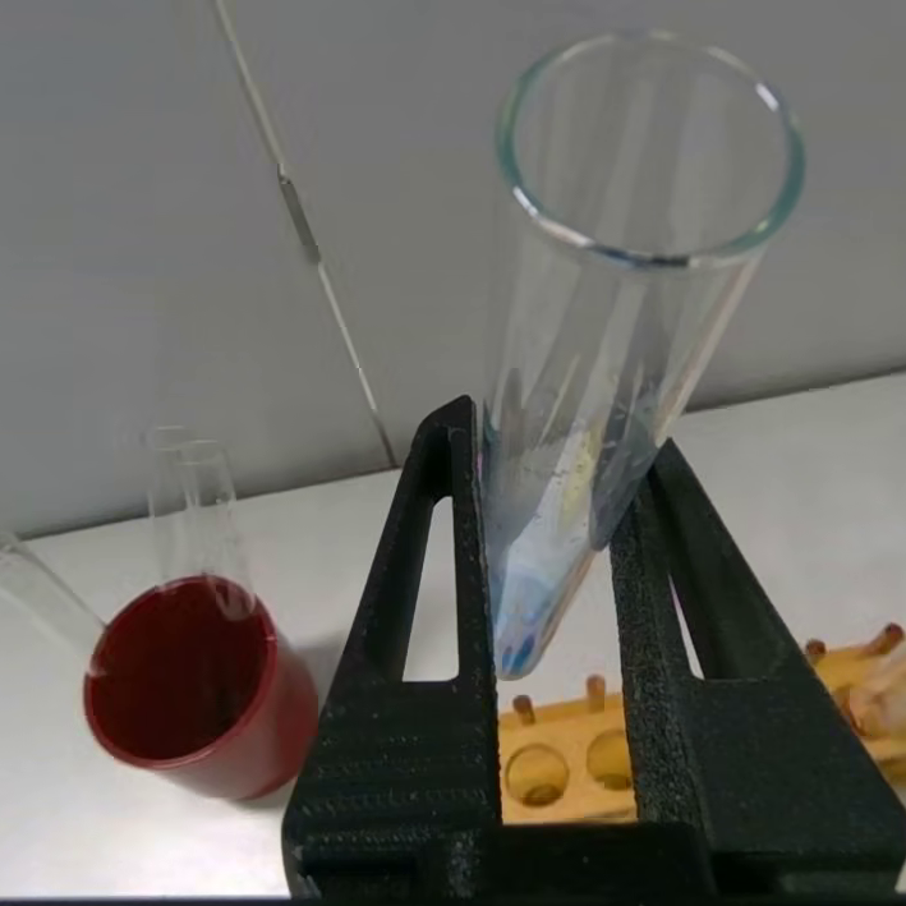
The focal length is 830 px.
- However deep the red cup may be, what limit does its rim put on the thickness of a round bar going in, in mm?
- 74mm
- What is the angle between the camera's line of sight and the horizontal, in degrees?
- 55 deg
